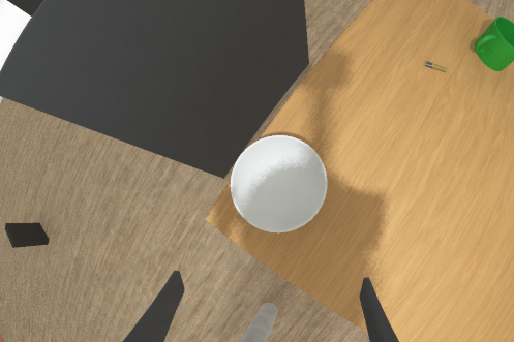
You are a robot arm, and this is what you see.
Which do the jaws come closer to, the spot at column 448, row 248 or the spot at column 243, row 178?
Answer:
the spot at column 243, row 178
What lateral offset do the fingertips have to make up to be aligned with the spot at column 382, row 274? No need to be exact.
Answer:
15 cm to the right
if the hand moves 60 cm straight ahead, does it still fall short of the bowl at column 278, row 184
Answer:
no
Distance the end effector must still advance to draw even with the spot at column 382, row 274? No need to be exact.
Answer:
18 cm
